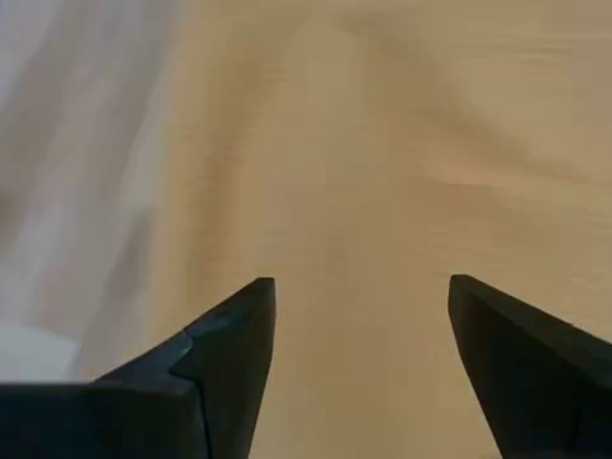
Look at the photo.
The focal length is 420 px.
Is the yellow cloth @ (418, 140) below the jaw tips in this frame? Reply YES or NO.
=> NO.
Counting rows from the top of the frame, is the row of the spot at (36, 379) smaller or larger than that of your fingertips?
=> Larger.
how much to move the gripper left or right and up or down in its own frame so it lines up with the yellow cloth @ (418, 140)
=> Right by 1.4 inches, up by 1.0 inches.
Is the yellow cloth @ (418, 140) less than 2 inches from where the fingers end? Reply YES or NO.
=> NO.
